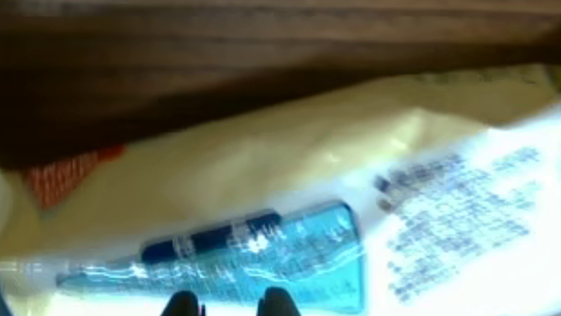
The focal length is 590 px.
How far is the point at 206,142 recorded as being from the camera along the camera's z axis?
0.397ft

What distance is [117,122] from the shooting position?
140 millimetres

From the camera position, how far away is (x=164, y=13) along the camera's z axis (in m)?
0.13

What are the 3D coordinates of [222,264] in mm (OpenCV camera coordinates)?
(-11, 20, 113)

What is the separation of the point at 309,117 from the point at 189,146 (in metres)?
0.03

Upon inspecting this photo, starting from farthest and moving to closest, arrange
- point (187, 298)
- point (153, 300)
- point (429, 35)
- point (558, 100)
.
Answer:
point (429, 35) → point (558, 100) → point (153, 300) → point (187, 298)

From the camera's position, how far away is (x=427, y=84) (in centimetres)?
14.9

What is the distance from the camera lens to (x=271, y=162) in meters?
0.12

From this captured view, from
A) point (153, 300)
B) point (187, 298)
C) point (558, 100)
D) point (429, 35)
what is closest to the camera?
point (187, 298)

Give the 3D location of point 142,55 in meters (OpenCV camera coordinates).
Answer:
(-0.032, -0.024, 0.133)

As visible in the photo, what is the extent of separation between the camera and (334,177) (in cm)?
11.9

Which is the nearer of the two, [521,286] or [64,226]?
[64,226]

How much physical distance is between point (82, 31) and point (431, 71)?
0.09m

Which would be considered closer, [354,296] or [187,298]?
[187,298]

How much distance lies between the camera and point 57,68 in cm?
12.8

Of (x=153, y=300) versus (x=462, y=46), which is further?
(x=462, y=46)

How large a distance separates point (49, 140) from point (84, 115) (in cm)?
1.1

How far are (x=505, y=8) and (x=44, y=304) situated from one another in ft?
0.43

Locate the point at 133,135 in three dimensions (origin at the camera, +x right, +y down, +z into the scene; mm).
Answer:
(-36, -6, 143)

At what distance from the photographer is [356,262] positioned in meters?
0.12

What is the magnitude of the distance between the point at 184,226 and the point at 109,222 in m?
0.01

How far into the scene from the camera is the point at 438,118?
4.86 inches
